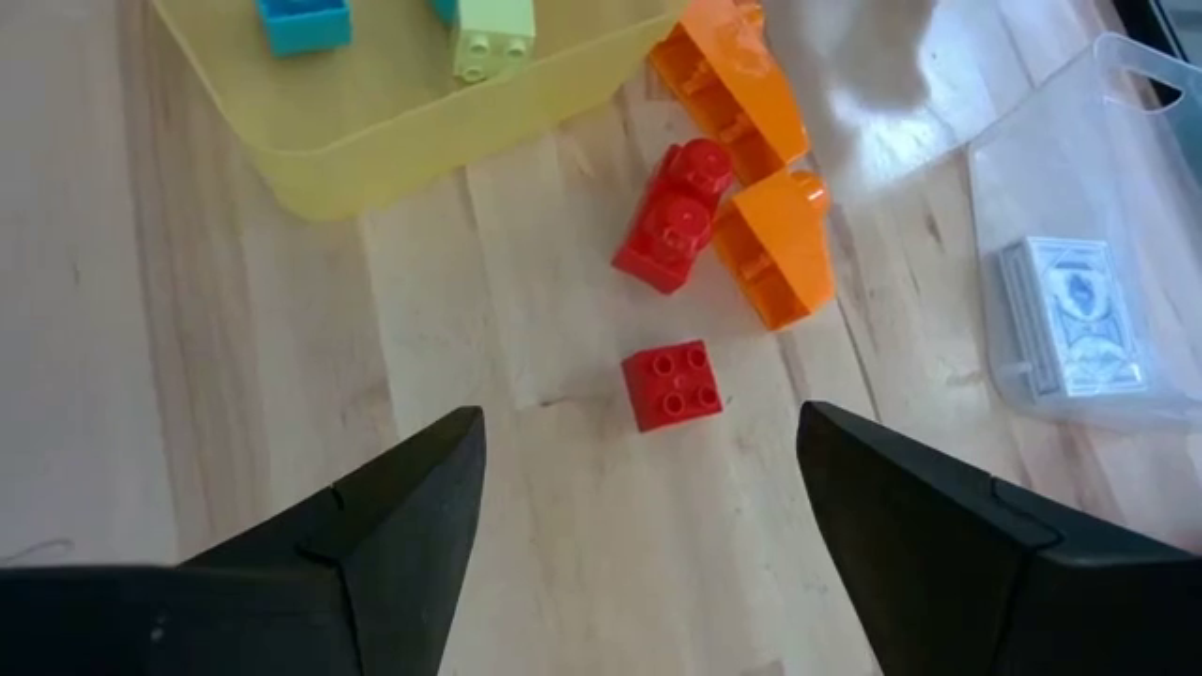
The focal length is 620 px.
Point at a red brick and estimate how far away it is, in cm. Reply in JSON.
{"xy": [675, 384], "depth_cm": 24.9}
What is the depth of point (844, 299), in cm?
31.4
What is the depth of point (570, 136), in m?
0.289
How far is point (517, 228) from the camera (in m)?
0.268
